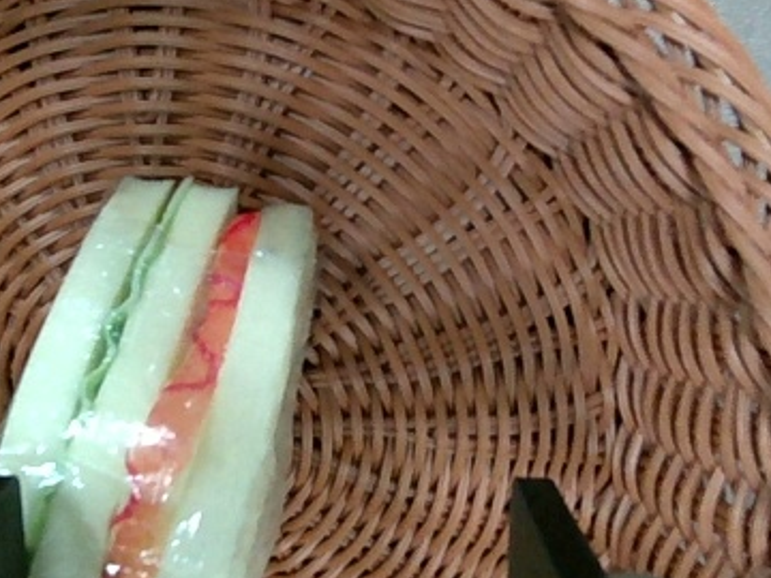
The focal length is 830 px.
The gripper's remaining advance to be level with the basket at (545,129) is 3 cm.
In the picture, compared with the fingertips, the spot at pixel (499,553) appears lower.
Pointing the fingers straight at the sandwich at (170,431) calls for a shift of 2 cm left and 2 cm up.
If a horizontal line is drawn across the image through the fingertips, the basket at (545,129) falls above it.
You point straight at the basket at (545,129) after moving 6 cm right and 7 cm up.
